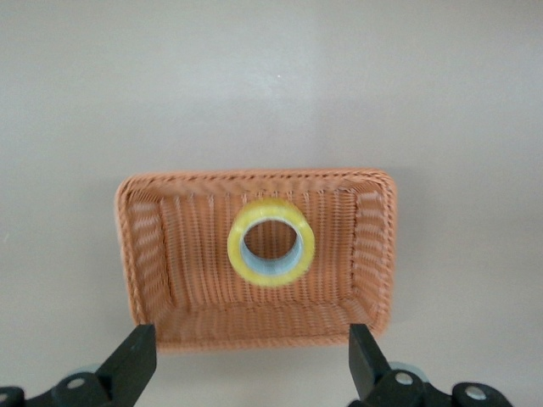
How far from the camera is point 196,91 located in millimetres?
424

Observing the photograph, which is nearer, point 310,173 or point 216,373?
point 310,173

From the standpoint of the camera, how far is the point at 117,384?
0.115 metres

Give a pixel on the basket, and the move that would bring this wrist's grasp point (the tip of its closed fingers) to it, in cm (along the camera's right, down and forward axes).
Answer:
(145, 255), offset (-16.1, 0.2, 27.3)

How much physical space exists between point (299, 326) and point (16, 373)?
0.448m

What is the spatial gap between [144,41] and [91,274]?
0.330 metres

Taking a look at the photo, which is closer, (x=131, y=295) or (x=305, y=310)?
(x=131, y=295)

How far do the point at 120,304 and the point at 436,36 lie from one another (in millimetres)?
580

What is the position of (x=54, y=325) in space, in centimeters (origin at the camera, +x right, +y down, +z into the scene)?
(-33.3, 17.9, 49.4)

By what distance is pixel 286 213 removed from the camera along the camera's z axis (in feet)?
1.362

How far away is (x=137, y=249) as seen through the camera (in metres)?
0.422

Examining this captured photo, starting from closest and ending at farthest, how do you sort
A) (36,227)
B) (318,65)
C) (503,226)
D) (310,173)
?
(310,173), (318,65), (36,227), (503,226)

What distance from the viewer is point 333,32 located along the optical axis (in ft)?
1.364

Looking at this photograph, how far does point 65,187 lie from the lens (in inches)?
17.53

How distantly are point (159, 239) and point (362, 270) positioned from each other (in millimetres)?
294

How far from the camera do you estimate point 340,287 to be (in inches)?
19.83

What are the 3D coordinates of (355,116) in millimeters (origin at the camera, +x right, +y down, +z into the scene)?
(110, -122, 443)

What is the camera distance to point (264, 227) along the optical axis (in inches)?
18.51
